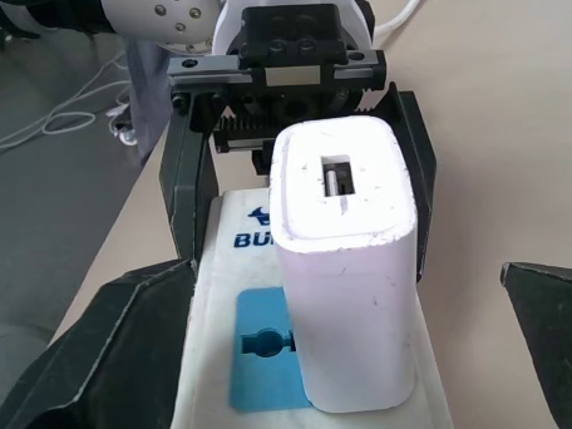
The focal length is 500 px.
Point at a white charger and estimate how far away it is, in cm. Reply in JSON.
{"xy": [343, 207], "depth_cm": 8.7}
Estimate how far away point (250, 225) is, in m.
0.153
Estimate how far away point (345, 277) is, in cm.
8.8
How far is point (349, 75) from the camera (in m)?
0.168
